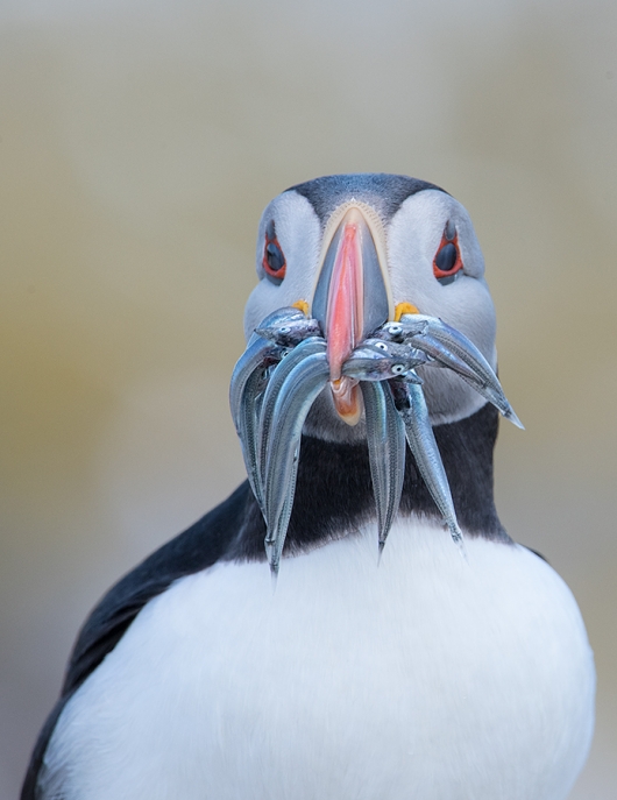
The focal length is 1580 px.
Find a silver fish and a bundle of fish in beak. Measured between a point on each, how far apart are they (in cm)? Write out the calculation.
Silver fish: pixel (289, 446), depth ≈ 37.1 cm
Bundle of fish in beak: pixel (384, 404), depth ≈ 37.5 cm
Difference in the image plane ≈ 2.5 cm
Depth difference = 37.5 - 37.1 = 0.4 cm
Distance = sqrt(difference in the image plane^2 + depth difference^2) = sqrt(2.5^2 + 0.4^2) = 2.5 cm
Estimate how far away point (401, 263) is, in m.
0.404
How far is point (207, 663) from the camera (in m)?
0.420
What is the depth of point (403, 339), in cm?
36.8
